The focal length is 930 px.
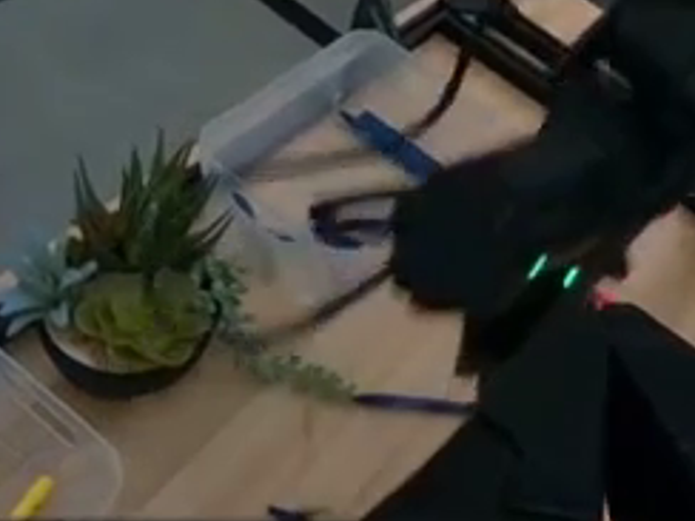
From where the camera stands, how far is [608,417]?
3.41 inches

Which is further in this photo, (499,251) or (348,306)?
(348,306)

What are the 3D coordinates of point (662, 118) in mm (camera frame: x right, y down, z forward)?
(130, -59, 365)

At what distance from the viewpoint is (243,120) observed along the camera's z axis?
669 mm

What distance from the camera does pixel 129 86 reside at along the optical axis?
1.968m

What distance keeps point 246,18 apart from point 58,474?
1.743 meters

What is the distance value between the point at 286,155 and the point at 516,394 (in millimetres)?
666

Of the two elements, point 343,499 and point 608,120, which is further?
point 343,499

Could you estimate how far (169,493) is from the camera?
1.869 feet

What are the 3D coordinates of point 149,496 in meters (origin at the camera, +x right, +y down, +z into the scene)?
(-0.109, 0.134, 0.566)

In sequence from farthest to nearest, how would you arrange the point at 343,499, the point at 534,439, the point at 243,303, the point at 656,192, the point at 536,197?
the point at 243,303 → the point at 343,499 → the point at 656,192 → the point at 536,197 → the point at 534,439

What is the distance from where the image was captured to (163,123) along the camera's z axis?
1.923m

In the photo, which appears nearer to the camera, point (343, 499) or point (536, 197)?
point (536, 197)

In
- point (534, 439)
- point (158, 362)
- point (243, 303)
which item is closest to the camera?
point (534, 439)

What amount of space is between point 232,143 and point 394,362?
0.189 metres

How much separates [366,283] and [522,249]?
0.331m

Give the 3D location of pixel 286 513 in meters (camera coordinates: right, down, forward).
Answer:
(-0.033, 0.149, 0.575)

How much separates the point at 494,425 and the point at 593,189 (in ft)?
1.005

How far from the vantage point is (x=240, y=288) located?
659 mm

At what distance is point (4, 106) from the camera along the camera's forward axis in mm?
1866

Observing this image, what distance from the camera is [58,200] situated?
5.784ft

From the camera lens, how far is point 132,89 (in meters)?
1.965

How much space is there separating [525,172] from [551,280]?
0.046m
